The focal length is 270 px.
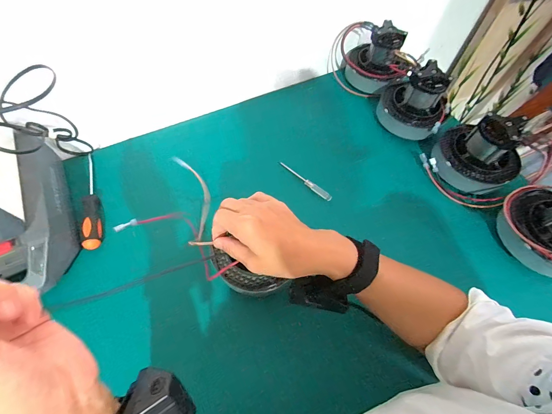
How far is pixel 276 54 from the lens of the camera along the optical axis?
90.6 centimetres

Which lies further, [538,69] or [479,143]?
[538,69]

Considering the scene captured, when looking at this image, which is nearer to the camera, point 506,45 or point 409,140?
point 409,140

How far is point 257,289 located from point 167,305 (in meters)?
0.136

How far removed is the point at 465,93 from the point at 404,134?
24.99 inches

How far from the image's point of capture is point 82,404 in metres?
0.171

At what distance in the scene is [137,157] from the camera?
494 millimetres

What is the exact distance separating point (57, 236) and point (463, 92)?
1.168 m

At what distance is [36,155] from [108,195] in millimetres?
107

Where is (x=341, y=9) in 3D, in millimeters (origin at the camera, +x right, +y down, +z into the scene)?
(195, -585, 797)

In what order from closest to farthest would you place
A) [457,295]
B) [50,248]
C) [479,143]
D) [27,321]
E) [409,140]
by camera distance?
[27,321]
[457,295]
[50,248]
[479,143]
[409,140]

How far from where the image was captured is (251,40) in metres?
0.946

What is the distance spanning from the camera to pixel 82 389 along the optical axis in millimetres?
175

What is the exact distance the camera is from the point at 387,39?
1.767ft

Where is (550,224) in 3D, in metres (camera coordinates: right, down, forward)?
(0.390, 0.025, 0.382)

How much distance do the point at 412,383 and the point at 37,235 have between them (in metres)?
0.502

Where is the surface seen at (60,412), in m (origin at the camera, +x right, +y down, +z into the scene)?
(-0.127, 0.120, 0.158)

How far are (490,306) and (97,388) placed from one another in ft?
1.192

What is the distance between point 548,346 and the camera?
218mm

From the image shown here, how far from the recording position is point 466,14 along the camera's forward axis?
0.778m

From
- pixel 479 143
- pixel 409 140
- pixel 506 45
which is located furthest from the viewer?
pixel 506 45

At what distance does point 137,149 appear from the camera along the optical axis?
0.498m

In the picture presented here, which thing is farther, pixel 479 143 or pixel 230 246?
pixel 479 143
